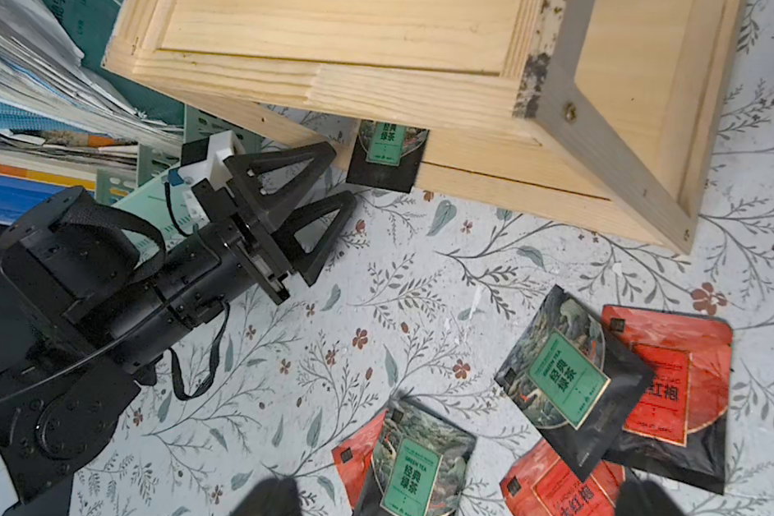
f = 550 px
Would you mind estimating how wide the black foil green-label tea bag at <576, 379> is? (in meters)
Best guess: 0.088 m.
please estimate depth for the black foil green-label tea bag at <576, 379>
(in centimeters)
Close to 36.2 cm.
